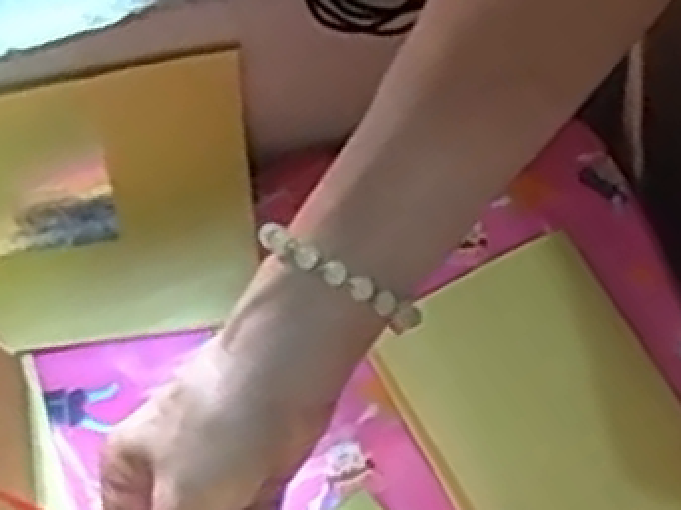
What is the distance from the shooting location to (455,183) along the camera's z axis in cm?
43.3

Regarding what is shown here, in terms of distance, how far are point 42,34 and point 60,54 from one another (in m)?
0.01

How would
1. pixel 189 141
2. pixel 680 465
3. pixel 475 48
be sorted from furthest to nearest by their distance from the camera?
pixel 189 141 → pixel 680 465 → pixel 475 48

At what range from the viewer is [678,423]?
599 millimetres

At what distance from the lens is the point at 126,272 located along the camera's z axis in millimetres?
681

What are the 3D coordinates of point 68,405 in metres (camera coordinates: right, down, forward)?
(-0.135, 0.075, 0.645)

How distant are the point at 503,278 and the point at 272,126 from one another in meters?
0.14

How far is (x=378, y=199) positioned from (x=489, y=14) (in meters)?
0.07

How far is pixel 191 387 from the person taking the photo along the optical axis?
1.460ft

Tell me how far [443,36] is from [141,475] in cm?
19.2

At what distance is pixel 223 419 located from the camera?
1.445 feet

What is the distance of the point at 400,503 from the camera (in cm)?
60.4

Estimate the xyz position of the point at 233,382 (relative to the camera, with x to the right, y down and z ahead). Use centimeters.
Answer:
(-3.6, 4.3, 43.8)

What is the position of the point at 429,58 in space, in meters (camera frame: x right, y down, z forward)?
(0.029, -0.064, 0.426)

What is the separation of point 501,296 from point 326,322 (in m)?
0.20

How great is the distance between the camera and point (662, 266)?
646mm

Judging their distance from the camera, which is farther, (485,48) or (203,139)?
(203,139)

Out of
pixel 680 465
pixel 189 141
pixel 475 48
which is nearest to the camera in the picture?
pixel 475 48

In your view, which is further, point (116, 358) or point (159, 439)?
point (116, 358)

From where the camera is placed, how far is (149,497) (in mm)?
476

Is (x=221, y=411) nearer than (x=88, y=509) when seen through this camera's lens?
Yes

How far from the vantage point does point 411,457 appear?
61.0 cm

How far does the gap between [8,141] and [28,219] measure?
49 millimetres
